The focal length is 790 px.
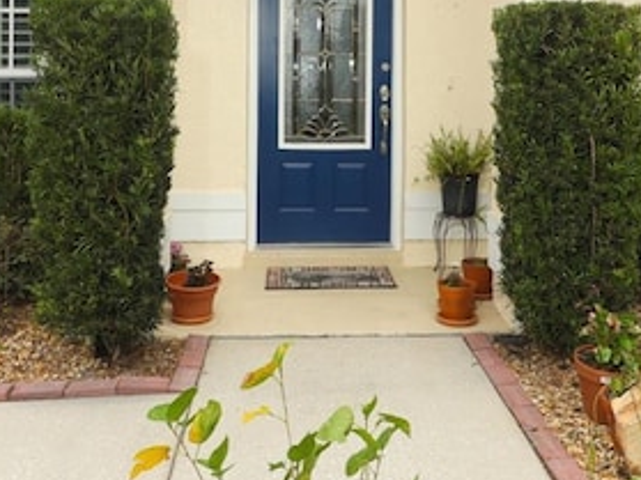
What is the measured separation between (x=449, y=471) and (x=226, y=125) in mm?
3592

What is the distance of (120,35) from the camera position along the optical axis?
3.74m

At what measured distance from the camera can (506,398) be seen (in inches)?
147

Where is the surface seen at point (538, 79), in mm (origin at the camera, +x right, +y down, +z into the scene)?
(1108, -819, 3917)

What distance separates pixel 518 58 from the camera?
4008 mm

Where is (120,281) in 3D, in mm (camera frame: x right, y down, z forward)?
(-956, 190, 3826)

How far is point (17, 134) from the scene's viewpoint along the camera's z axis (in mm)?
4798

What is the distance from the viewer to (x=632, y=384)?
10.3 ft

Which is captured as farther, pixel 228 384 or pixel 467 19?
pixel 467 19

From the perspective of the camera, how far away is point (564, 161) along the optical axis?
385 cm

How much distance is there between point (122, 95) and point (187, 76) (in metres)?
2.22

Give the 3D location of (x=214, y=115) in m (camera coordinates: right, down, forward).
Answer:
(-0.80, -0.95, 5.95)

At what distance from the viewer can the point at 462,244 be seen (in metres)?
5.82

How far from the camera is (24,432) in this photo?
11.4ft

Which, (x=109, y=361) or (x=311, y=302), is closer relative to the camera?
(x=109, y=361)

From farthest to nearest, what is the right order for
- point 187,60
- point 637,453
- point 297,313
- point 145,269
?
point 187,60
point 297,313
point 145,269
point 637,453

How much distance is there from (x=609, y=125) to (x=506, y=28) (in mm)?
762

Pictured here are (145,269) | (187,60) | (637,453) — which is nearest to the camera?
(637,453)

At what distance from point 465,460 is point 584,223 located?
1.41m

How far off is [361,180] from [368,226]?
1.19 feet

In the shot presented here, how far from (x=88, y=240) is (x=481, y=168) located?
2.88 meters

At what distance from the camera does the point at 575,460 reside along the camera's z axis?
316 cm
